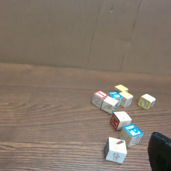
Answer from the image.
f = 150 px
Q: Along the direction of approach, how far does the teal-blue-topped block seen at 131,134 lie ahead of the tips (mm)? Number only.
A: 155
Q: The gripper must shift which way to line up with the teal-blue-topped block seen at 131,134, left or right?
A: right
